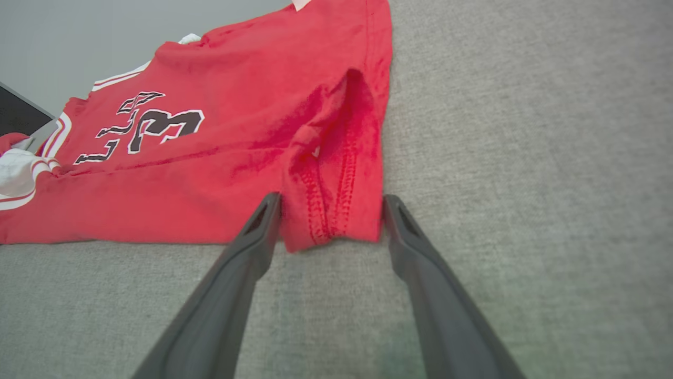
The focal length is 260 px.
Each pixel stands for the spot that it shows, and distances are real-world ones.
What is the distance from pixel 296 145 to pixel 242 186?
0.126 ft

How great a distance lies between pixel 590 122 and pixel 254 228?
5.27 inches

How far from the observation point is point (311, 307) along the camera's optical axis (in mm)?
97

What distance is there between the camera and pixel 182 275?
125mm

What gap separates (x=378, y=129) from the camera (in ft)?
0.40

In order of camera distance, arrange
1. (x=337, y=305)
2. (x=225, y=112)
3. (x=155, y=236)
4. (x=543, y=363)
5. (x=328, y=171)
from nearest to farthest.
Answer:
(x=543, y=363) < (x=337, y=305) < (x=328, y=171) < (x=155, y=236) < (x=225, y=112)

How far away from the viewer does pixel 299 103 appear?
5.18 inches

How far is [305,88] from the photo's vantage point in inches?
6.27

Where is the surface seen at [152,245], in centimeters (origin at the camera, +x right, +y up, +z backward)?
(-10.4, -3.4, -14.5)

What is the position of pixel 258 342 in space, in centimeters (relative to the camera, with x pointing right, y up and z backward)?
(-2.9, -6.1, -9.8)

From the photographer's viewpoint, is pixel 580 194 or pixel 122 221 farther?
pixel 122 221

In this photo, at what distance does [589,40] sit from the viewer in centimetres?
11.3

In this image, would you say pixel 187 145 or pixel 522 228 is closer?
pixel 522 228

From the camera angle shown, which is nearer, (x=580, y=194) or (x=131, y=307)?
(x=580, y=194)

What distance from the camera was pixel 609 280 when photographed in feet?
0.23

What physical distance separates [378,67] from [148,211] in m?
0.16

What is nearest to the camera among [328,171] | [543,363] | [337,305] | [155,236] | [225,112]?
[543,363]

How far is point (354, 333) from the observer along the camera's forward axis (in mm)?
89

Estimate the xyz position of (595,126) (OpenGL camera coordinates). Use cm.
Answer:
(10.2, 2.3, -9.4)

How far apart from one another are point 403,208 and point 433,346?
4.5cm

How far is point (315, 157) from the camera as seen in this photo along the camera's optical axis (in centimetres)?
12.4

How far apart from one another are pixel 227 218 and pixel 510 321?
123 mm

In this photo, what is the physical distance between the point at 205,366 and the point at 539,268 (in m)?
0.10
